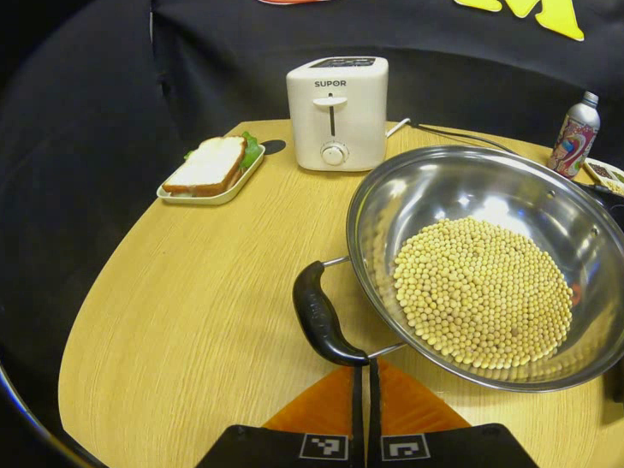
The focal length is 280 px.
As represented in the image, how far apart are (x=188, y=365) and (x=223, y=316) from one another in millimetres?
58

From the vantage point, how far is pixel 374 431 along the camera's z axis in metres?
0.071

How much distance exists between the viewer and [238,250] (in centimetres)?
26.6

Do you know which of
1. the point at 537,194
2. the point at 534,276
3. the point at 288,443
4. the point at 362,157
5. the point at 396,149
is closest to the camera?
the point at 288,443

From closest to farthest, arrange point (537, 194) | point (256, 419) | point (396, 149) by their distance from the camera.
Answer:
point (256, 419), point (537, 194), point (396, 149)

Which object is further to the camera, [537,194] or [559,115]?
[559,115]

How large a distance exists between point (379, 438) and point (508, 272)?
0.671 ft

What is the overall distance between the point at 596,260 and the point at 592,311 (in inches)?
2.62

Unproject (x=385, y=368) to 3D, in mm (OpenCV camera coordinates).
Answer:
(35, 80, 123)

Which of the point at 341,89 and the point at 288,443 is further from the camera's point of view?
the point at 341,89

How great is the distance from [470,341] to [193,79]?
2.345 ft

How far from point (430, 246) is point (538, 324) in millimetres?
125

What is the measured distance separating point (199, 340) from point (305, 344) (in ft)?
0.296

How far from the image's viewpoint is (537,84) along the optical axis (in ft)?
1.195

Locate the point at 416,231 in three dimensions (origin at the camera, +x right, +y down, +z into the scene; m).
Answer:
(0.095, -0.003, 0.237)

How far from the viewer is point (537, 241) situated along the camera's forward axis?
209mm

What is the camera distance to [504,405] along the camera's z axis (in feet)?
0.389

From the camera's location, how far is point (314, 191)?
12.62 inches

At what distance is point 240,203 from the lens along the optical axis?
0.319m

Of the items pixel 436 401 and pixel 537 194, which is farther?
pixel 537 194

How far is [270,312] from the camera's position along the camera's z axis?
211mm

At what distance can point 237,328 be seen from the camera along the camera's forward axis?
20.4 centimetres

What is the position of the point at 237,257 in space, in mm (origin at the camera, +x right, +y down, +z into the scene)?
(-73, 25, 258)
